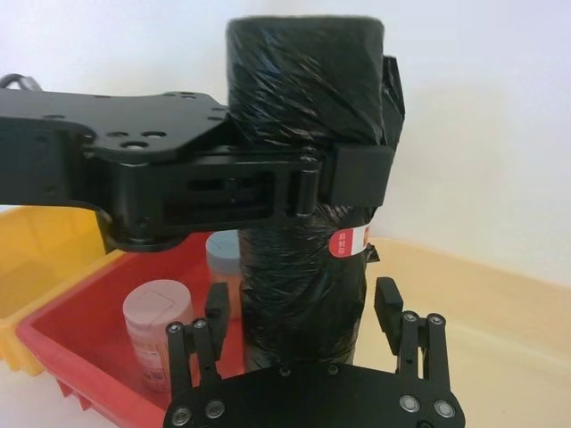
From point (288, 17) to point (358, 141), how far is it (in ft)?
0.15

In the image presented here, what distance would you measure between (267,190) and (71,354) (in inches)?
8.49

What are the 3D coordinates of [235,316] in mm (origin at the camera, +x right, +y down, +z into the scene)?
(-51, 104, 352)

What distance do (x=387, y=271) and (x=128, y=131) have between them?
323 millimetres

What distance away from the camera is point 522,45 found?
0.818 ft

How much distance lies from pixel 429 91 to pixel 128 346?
1.150 feet

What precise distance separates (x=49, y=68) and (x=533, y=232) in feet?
2.12

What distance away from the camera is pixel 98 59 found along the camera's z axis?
460 mm

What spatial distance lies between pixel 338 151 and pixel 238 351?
0.26 m

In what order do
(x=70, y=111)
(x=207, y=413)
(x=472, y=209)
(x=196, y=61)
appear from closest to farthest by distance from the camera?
(x=207, y=413)
(x=70, y=111)
(x=472, y=209)
(x=196, y=61)

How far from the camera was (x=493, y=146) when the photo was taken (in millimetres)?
288

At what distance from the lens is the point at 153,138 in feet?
0.31

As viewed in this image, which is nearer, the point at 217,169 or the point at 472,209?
the point at 217,169

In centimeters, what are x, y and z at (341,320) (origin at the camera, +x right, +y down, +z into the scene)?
(2.1, 4.2, 13.7)

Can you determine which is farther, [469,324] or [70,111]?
[469,324]

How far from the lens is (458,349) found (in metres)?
0.34

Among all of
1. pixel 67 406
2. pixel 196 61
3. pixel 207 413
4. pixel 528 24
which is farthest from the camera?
pixel 196 61

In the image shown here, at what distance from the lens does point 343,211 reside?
116 millimetres

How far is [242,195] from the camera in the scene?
0.11 meters

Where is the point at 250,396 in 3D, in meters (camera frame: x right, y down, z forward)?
(-0.010, 0.047, 0.091)

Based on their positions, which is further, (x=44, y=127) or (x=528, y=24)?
(x=528, y=24)

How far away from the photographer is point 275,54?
0.311ft

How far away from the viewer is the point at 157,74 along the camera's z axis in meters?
0.43
